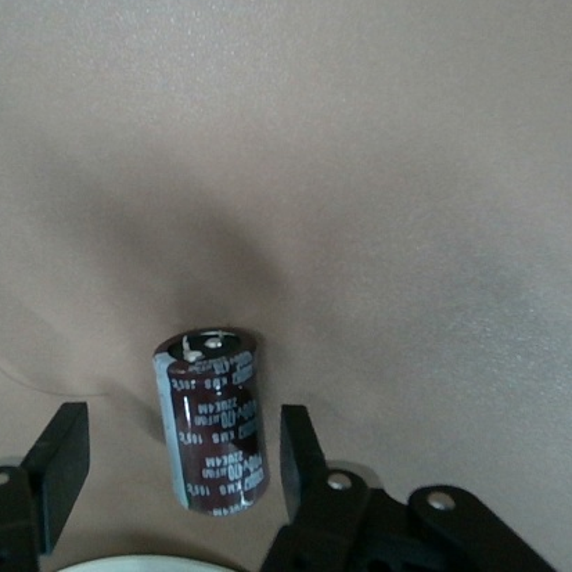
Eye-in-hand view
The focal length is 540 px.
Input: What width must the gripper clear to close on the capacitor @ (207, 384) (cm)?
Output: 3
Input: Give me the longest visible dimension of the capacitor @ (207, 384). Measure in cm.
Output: 5
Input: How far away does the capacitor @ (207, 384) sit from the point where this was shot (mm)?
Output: 145
